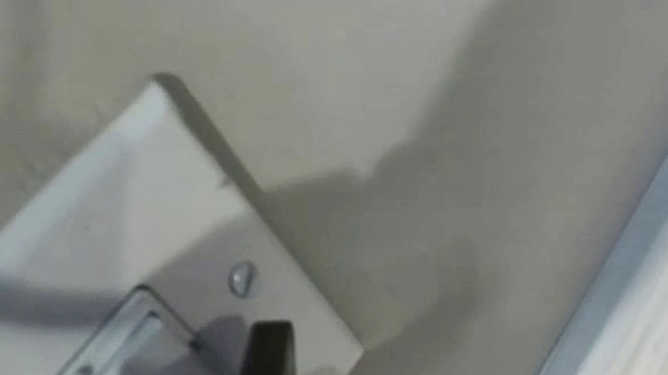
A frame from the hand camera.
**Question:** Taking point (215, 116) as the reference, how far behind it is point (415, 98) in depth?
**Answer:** about 0.037 m

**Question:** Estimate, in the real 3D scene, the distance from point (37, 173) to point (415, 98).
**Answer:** about 0.094 m

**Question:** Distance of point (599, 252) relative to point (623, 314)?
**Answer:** about 0.022 m

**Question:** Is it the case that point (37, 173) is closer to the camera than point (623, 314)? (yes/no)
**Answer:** yes

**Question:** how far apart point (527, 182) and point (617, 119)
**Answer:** about 0.050 m

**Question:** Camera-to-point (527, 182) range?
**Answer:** about 0.237 m

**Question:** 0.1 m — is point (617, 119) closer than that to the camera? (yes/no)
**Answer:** no

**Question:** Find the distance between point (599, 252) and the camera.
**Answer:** about 0.266 m

